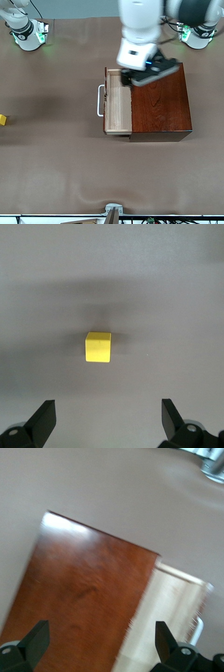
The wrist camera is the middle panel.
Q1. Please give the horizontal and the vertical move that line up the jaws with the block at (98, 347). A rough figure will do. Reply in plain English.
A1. Roughly 31 mm to the left and 15 mm up.

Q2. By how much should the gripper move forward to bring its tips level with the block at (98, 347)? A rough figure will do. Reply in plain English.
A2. 202 mm in the pointing direction.

